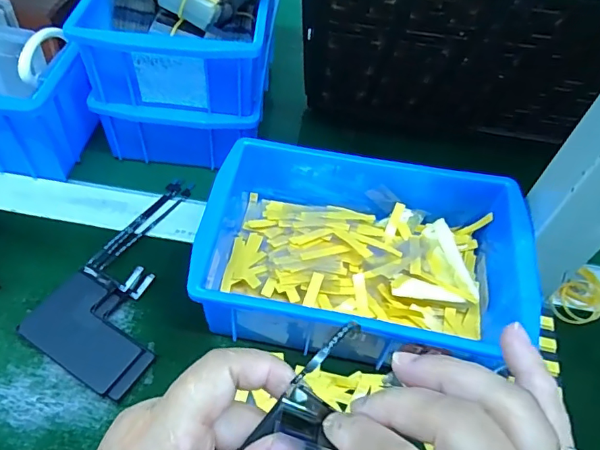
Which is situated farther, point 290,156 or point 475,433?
point 290,156

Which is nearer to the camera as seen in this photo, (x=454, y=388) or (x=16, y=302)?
(x=454, y=388)

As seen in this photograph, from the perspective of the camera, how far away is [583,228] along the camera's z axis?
30.0cm

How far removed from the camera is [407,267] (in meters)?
0.34

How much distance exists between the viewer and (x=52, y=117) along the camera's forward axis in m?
0.36

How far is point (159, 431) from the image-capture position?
0.526 ft

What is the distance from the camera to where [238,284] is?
32.8 centimetres

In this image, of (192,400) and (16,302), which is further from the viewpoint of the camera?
(16,302)

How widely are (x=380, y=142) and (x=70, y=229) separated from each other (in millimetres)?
307

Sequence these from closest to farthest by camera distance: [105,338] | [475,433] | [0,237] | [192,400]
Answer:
[475,433] → [192,400] → [105,338] → [0,237]

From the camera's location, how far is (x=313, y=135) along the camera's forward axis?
1.672ft

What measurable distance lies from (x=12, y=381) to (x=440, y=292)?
278mm

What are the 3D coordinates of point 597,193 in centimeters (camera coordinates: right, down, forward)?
(16.1, -1.7, 27.6)

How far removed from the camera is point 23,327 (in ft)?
0.98

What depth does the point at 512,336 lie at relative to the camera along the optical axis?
19.4 centimetres

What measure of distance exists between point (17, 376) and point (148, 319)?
0.284 ft

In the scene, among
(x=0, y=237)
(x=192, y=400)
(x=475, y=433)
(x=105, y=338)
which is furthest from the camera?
(x=0, y=237)

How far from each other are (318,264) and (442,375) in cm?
16.4

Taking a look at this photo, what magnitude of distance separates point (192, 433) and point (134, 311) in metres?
0.18

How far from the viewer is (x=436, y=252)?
34.5 centimetres

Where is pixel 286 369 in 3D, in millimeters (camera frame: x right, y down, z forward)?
(-5, 58, 193)

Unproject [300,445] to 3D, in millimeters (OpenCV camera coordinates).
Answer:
(0, 86, 187)

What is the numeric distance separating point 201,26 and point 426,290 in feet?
0.79
